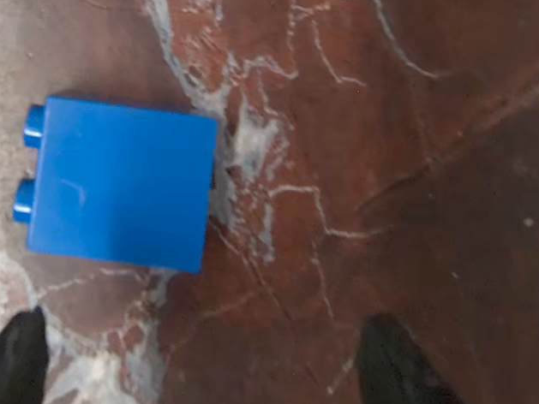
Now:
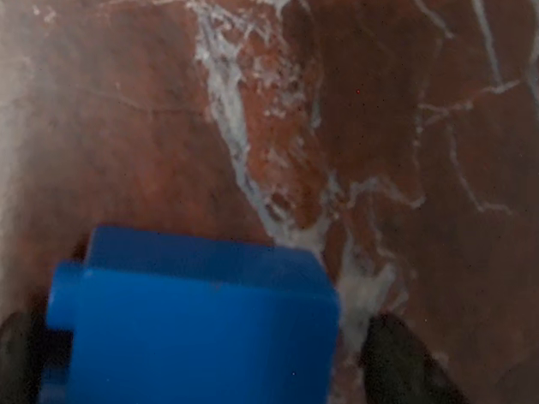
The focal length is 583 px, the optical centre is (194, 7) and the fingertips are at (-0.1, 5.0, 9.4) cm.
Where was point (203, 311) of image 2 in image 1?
[128, 121]
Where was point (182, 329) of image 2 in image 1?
[115, 132]
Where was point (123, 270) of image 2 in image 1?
[74, 100]
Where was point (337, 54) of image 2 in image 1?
out of view
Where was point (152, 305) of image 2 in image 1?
[94, 116]
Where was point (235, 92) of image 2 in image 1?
out of view
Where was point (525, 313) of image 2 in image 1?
[375, 159]
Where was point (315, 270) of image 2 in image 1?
[216, 121]
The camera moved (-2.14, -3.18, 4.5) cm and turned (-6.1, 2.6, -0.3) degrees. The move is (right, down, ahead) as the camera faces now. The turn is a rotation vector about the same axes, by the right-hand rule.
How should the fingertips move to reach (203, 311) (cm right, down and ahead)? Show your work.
In image 1: (128, 121)
Lens distortion: small
Without the rotation = (128, 121) rotated by (6.1, -2.6, 0.3) degrees = (102, 58)
Shift in y = 58 - 311 = -253 px
Pixels from centre = 58 - 7 = 51 px
Depth = (focal length × move down - pixels from centre × move ahead) / shift = (583 × (-3.18) - 51 × 4.5) / (-253) = (-1853.94 - 229.5) / (-253) = -2083.44 / (-253) = 8.2 cm
Right of the camera ≈ 0.1 cm
Down from the camera ≈ 4.0 cm
From the fingertips = (right, down, depth) - fingertips = (0.1, 4.0, 8.2) - (-0.1, 5.0, 9.4) = (0.2, -1.0, -1.2) cm
If I closed now, would that point be between the fingertips? maybe
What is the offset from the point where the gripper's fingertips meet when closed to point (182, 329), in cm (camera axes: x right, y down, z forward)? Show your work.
In image 1: (115, 132)
Lens distortion: small
Without the rotation = (115, 132) rotated by (6.1, -2.6, 0.3) degrees = (89, 68)
Shift in y = 68 - 329 = -261 px
Pixels from centre = 68 - 7 = 61 px
Depth = (focal length × move down - pixels from centre × move ahead) / shift = (583 × (-3.18) - 61 × 4.5) / (-261) = (-1853.94 - 274.5) / (-261) = -2128.44 / (-261) = 8.2 cm
Right of the camera ≈ -0.1 cm
Down from the camera ≈ 4.2 cm
From the fingertips = (right, down, depth) - fingertips = (-0.1, 4.2, 8.2) - (-0.1, 5.0, 9.4) = (0.0, -0.8, -1.2) cm
If I closed now, would that point be between the fingertips? maybe
